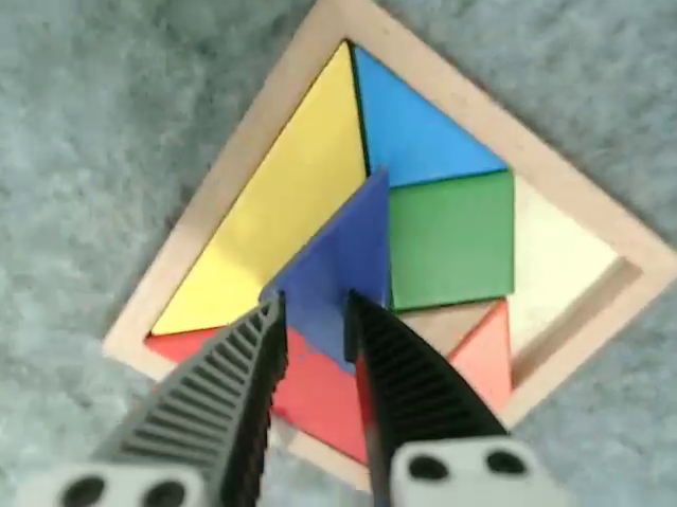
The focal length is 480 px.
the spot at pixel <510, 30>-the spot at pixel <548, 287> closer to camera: The spot at pixel <510, 30>
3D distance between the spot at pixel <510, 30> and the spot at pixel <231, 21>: 67mm
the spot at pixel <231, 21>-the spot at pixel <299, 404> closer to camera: The spot at pixel <231, 21>
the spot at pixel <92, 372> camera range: 154mm
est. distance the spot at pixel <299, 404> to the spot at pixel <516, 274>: 80mm
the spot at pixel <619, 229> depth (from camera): 133mm
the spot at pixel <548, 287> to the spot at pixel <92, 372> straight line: 145mm
